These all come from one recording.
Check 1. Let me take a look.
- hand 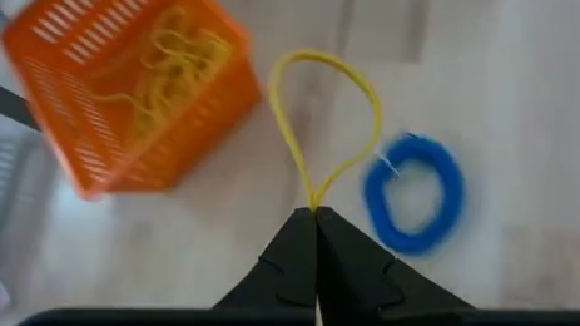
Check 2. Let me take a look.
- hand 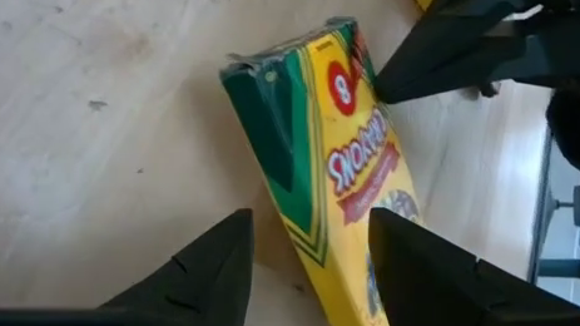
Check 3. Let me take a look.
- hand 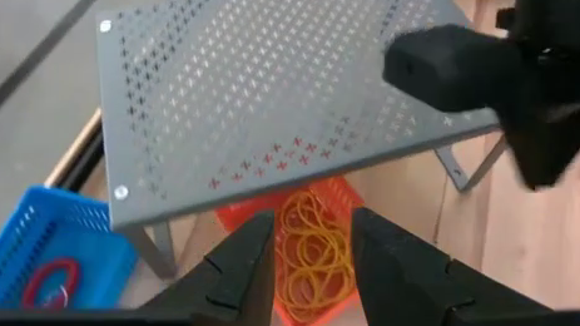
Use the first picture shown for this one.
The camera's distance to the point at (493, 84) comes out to 0.205 meters.
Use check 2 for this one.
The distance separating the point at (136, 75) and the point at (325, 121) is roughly 0.054 meters.
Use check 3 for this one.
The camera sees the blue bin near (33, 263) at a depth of 0.367 meters.
